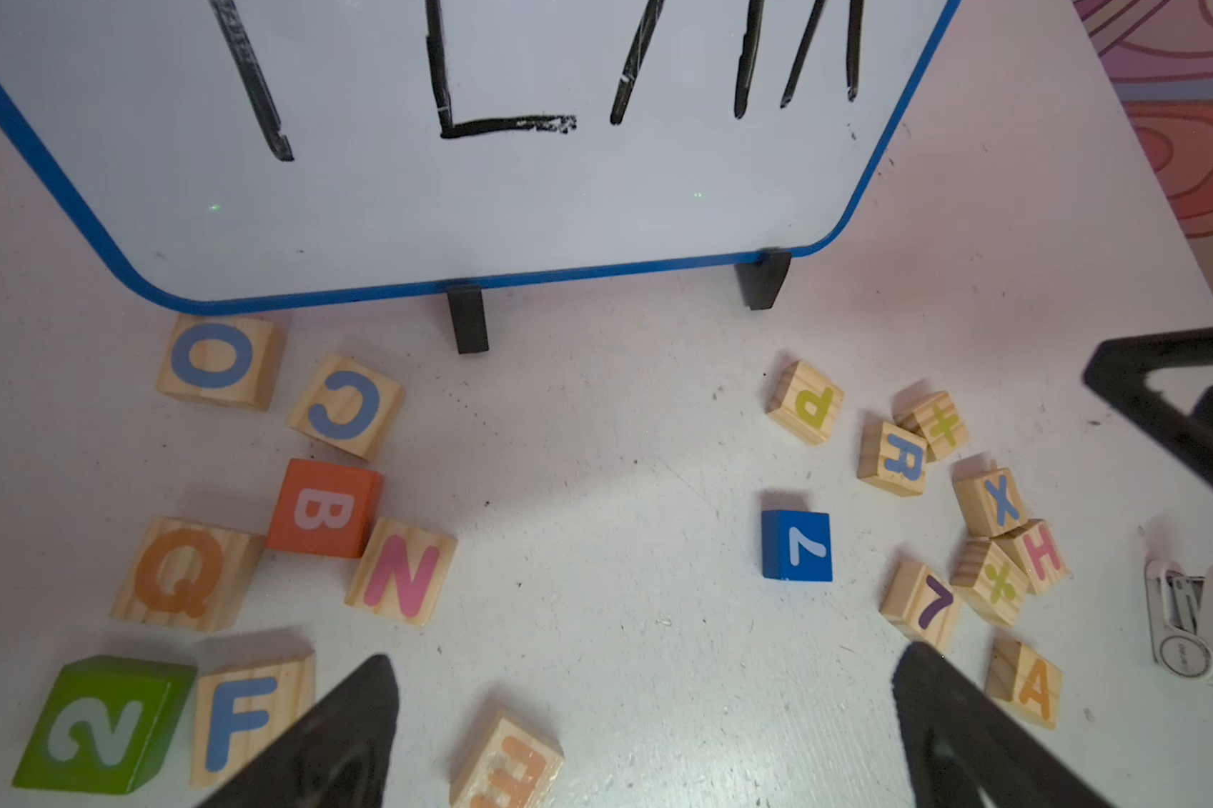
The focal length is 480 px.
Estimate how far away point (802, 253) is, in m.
0.254
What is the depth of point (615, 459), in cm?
22.3
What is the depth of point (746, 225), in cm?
22.8
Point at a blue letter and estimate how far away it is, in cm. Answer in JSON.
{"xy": [227, 721], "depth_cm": 15.2}
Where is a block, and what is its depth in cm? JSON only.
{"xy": [113, 706], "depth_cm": 14.4}
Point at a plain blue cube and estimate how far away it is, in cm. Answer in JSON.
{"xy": [794, 531], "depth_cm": 22.6}
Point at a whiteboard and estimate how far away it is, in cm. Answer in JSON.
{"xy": [279, 146], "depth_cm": 14.5}
